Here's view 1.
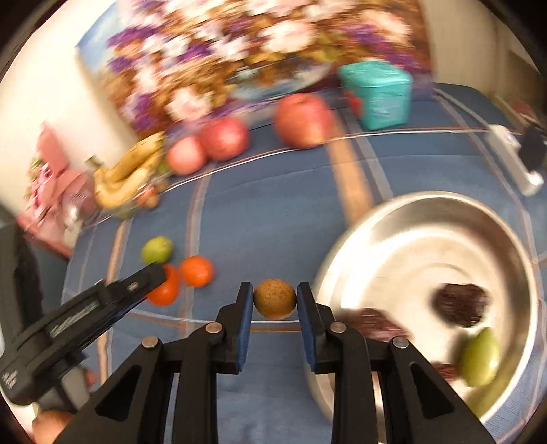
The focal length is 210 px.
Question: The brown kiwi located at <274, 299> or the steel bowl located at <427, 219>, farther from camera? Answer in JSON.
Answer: {"answer": "steel bowl"}

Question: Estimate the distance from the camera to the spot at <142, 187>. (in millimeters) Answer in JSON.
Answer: {"answer_mm": 309}

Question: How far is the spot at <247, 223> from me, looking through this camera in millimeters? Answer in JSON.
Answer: {"answer_mm": 246}

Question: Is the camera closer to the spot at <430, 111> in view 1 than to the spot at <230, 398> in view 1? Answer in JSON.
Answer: {"answer": false}

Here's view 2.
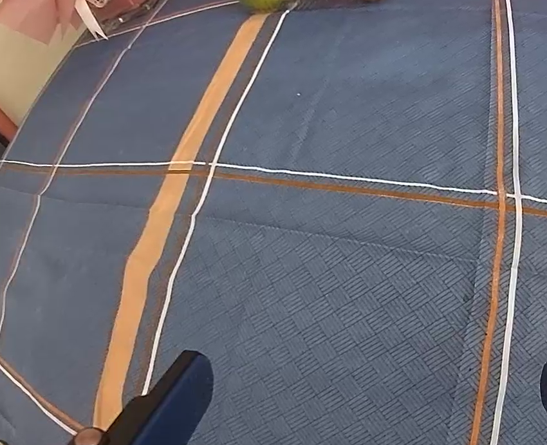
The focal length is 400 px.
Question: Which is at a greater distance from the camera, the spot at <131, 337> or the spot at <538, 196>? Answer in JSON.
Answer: {"answer": "spot at <131, 337>"}

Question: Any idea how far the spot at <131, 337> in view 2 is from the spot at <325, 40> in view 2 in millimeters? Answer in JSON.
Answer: {"answer_mm": 269}

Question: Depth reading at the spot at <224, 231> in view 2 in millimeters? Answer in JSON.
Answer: {"answer_mm": 254}

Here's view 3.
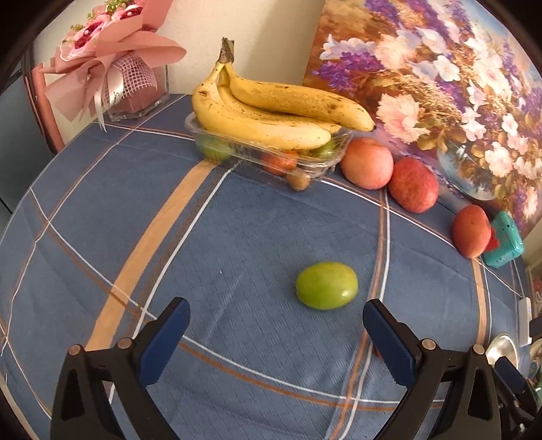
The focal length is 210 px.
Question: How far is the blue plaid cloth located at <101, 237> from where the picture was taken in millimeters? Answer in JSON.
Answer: {"answer_mm": 173}

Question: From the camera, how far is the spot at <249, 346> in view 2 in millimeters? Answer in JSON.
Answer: {"answer_mm": 213}

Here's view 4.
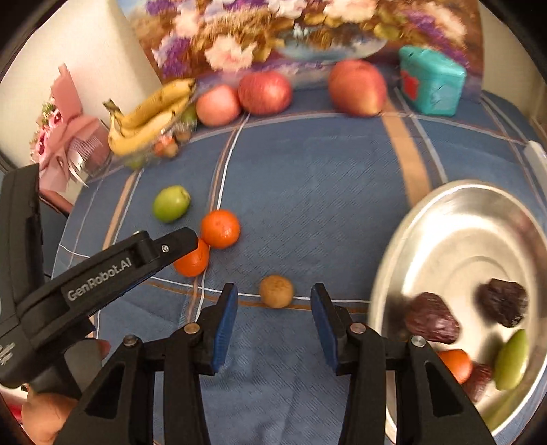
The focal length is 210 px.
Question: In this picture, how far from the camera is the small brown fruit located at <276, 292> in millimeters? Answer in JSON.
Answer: {"answer_mm": 149}

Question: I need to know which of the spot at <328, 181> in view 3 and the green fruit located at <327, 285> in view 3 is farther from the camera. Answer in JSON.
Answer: {"answer": "spot at <328, 181> in view 3"}

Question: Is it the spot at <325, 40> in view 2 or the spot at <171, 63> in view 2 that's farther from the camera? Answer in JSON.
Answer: {"answer": "spot at <171, 63> in view 2"}

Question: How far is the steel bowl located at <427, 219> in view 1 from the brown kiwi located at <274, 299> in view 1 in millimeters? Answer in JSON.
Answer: {"answer_mm": 161}

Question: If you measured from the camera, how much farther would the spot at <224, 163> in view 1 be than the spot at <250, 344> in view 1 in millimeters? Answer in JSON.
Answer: {"answer_mm": 135}

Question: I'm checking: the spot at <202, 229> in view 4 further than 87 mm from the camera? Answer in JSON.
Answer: {"answer": true}

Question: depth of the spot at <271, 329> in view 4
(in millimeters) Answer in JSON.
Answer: {"answer_mm": 156}

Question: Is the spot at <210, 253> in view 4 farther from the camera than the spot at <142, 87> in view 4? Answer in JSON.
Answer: {"answer": false}

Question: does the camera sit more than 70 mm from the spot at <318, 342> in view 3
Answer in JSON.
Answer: {"answer": true}

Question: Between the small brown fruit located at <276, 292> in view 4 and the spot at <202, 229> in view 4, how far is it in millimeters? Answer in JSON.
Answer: {"answer_mm": 92}

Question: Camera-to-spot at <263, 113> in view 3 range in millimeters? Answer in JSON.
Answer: {"answer_mm": 220}

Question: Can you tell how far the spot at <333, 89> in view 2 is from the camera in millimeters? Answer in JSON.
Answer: {"answer_mm": 273}

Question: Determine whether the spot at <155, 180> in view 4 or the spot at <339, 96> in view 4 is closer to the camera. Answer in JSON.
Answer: {"answer": "spot at <339, 96> in view 4"}

